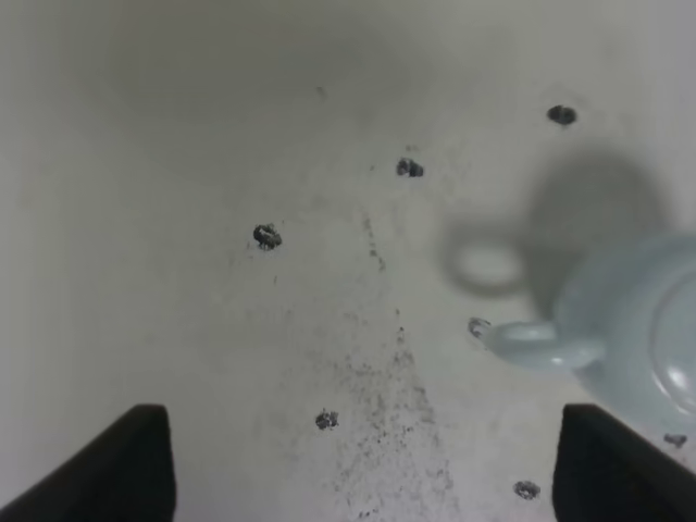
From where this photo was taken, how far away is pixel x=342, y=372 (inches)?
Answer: Around 10.8 in
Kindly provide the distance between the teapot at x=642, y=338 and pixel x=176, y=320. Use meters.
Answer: Around 0.172 m
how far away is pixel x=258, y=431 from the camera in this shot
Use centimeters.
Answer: Around 26.9 cm
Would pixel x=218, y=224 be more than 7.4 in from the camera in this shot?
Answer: Yes
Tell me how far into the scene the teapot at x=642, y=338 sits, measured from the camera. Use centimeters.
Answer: Around 22.7 cm
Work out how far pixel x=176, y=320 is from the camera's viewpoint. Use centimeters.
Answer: Around 26.4 cm
